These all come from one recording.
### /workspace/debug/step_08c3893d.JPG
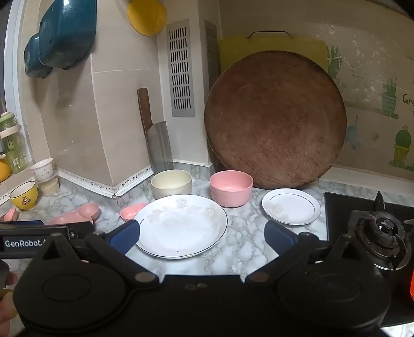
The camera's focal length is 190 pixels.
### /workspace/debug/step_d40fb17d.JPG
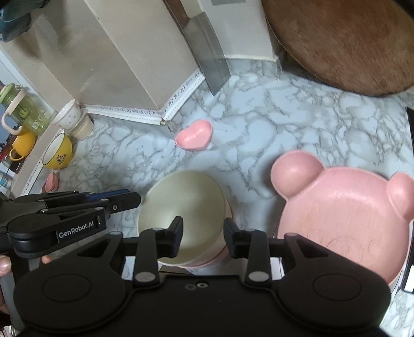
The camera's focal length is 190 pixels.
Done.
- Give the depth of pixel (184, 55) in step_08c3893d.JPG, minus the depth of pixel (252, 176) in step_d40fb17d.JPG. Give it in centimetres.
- 16.0 centimeters
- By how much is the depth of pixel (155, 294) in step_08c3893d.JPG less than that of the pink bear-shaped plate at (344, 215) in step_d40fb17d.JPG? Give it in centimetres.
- 15.5 centimeters
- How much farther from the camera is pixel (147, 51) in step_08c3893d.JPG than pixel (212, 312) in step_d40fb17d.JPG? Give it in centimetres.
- 41.4 centimeters
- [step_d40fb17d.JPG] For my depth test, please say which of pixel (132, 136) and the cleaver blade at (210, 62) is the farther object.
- pixel (132, 136)
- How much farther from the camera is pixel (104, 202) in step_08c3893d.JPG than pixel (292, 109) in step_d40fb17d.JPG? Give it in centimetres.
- 13.7 centimeters
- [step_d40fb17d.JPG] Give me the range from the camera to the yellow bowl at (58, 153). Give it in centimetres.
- approximately 47.9 centimeters
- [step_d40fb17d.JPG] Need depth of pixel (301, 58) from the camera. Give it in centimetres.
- approximately 31.8 centimeters
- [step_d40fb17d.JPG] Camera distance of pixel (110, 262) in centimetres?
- approximately 6.2 centimeters
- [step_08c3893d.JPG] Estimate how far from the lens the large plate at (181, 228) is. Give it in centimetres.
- approximately 41.3 centimeters
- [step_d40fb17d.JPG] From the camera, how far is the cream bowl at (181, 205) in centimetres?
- approximately 20.9 centimeters
